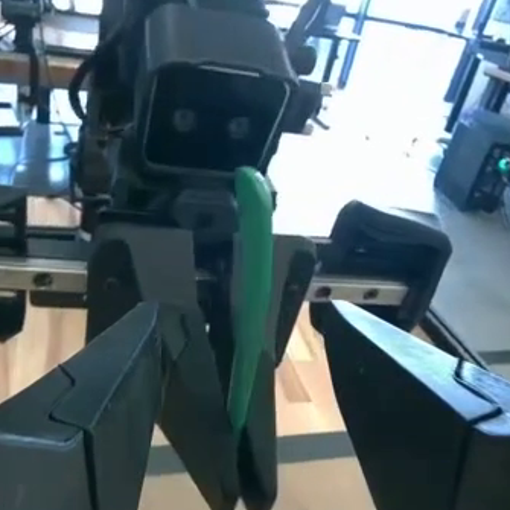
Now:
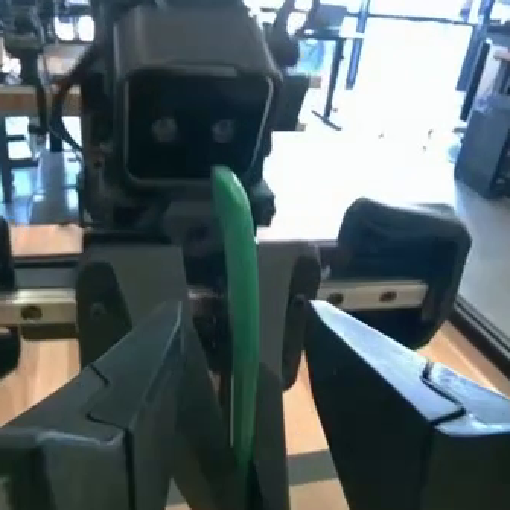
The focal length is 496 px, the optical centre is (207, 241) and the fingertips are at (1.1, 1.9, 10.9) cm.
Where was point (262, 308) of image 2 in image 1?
[271, 297]
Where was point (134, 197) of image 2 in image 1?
[148, 180]
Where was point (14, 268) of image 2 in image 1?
[27, 237]
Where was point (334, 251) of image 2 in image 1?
[325, 248]
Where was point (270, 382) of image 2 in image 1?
[266, 364]
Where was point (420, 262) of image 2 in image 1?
[404, 265]
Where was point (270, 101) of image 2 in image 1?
[285, 105]
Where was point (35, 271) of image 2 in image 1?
[43, 241]
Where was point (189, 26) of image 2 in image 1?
[218, 29]
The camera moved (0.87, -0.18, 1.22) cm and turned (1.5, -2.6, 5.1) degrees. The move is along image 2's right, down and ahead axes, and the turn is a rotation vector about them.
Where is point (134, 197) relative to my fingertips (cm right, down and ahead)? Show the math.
In image 1: (148, 180)
Lens distortion: small
Corrected for the turn = (148, 180) rotated by (-1.5, 2.6, -5.1) degrees = (166, 198)
Parallax in x = 166 − 134 = 32 px
Pixels from centre = 166 − 207 = -41 px
Depth = (focal length × move right − pixels from centre × move ahead) / parallax = (496 × 0.87 − (-41) × 1.22) / 32 = (431.52 − (-50.02)) / 32 = 481.54 / 32 = 15.0 cm
Right of the camera = (x − centre x) × depth / focal length = (134 − 207) × 15.0 / 496 = -2.2 cm
Down from the camera = (y − centre y) × depth / focal length = (197 − 241) × 15.0 / 496 = -1.3 cm
From the fingertips = (right, down, depth) − fingertips = (-2.2, -1.3, 15.0) − (1.1, 1.9, 10.9) = (-3.3, -3.2, 4.1) cm
Between the fingers? no
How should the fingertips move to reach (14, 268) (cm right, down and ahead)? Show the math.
In image 1: (27, 237)
Lens distortion: small
Corrected for the turn = (27, 237) rotated by (-1.5, 2.6, -5.1) degrees = (53, 265)
Parallax in x = 53 − 14 = 39 px
Pixels from centre = 53 − 207 = -154 px
Depth = (focal length × move right − pixels from centre × move ahead) / parallax = (496 × 0.87 − (-154) × 1.22) / 39 = (431.52 − (-187.88)) / 39 = 619.4 / 39 = 15.9 cm
Right of the camera = (x − centre x) × depth / focal length = (14 − 207) × 15.9 / 496 = -6.2 cm
Down from the camera = (y − centre y) × depth / focal length = (268 − 241) × 15.9 / 496 = 0.9 cm
From the fingertips = (right, down, depth) − fingertips = (-6.2, 0.9, 15.9) − (1.1, 1.9, 10.9) = (-7.3, -1.0, 5.0) cm
Between the fingers? no
